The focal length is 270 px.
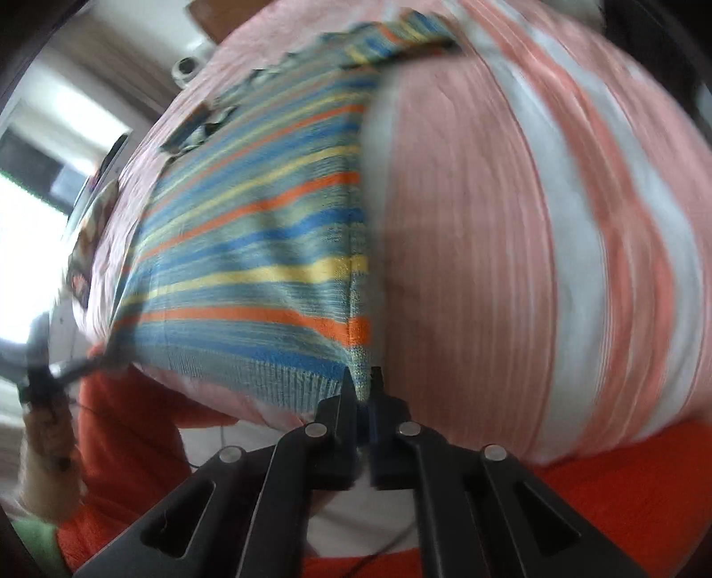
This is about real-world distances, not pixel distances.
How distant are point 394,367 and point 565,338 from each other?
0.080 meters

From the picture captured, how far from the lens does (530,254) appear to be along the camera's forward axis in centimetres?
10.9

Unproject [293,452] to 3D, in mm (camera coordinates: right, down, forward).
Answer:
(-19, 41, 66)

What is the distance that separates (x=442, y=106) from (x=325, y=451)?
218mm

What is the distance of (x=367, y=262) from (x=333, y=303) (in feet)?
0.092

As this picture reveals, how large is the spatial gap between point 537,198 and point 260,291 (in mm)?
170

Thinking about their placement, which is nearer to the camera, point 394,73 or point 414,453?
point 414,453

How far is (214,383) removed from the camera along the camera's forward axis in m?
0.182

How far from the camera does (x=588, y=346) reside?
0.088m

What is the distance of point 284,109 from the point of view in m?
0.226

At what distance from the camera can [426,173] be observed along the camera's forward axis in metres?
0.142

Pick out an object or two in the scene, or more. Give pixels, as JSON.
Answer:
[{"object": "bright window", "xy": [26, 222]}]

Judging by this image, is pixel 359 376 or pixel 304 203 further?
pixel 304 203

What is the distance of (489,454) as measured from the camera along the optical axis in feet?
0.210

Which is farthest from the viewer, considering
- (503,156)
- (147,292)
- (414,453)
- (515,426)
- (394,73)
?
(147,292)

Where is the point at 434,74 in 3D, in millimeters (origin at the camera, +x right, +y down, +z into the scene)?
(66, -206, 174)

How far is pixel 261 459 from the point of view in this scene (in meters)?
0.068

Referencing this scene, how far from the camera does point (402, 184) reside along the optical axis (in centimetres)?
14.5
